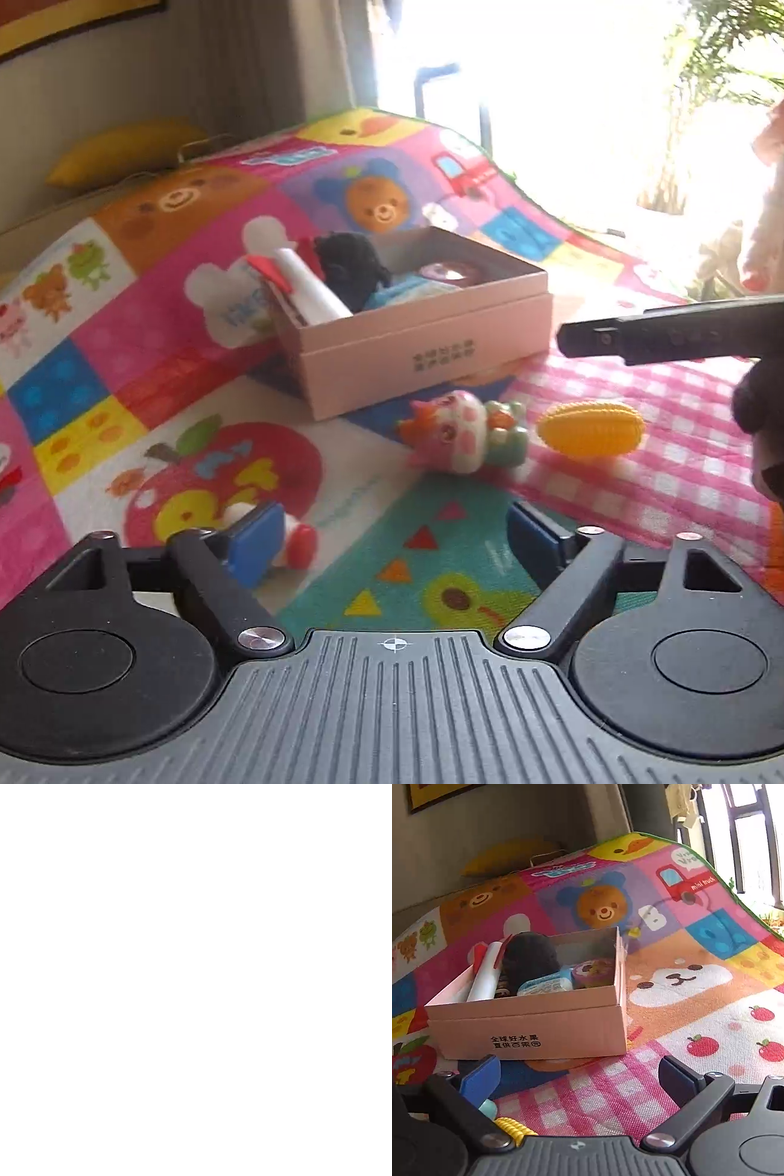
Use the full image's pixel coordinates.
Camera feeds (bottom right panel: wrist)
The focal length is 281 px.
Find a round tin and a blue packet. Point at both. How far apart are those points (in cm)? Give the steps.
Round tin: at (595, 972), depth ~ 31.2 cm
Blue packet: at (546, 985), depth ~ 29.6 cm
Gap in the image plane ~ 5.6 cm
Depth gap = 31.2 - 29.6 = 1.6 cm
Straight-line distance = sqrt(gap in the image plane**2 + depth gap**2) = sqrt(5.6**2 + 1.6**2) = 5.8 cm
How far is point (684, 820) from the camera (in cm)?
121.4
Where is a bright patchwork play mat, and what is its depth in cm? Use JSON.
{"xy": [742, 1024], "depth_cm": 24.2}
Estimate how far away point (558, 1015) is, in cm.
23.3
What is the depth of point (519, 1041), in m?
0.251
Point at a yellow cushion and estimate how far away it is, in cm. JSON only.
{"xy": [506, 855], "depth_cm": 97.5}
